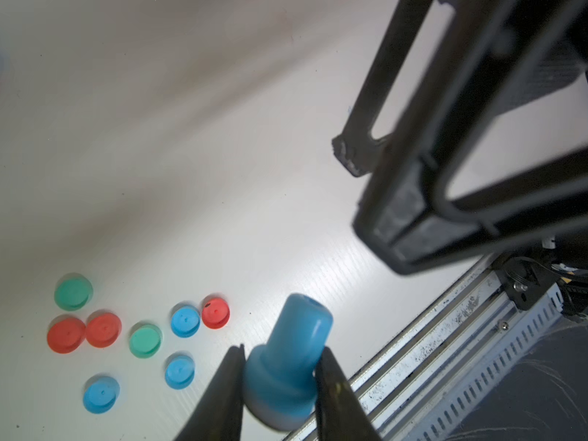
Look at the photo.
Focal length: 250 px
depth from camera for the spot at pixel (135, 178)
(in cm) Approximately 21.8 centimeters.
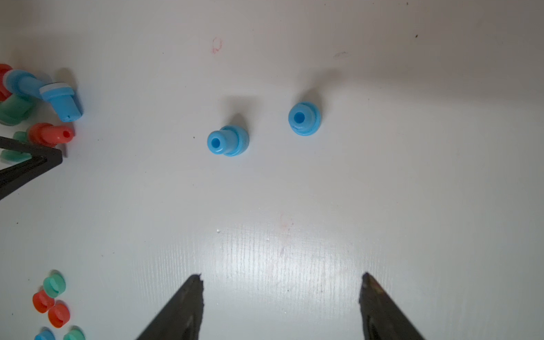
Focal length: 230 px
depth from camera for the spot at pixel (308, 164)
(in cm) Approximately 20.3 centimeters.
